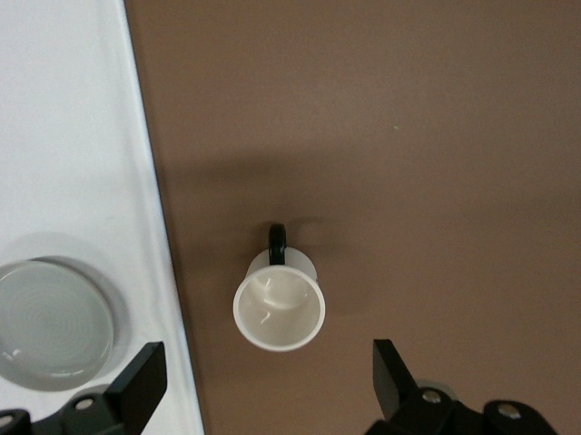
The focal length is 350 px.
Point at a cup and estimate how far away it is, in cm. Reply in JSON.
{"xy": [279, 301], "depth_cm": 45.2}
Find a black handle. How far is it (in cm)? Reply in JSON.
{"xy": [277, 235], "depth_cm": 40.6}
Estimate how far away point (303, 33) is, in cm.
38.3
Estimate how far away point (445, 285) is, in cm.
44.1
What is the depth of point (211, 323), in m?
0.463
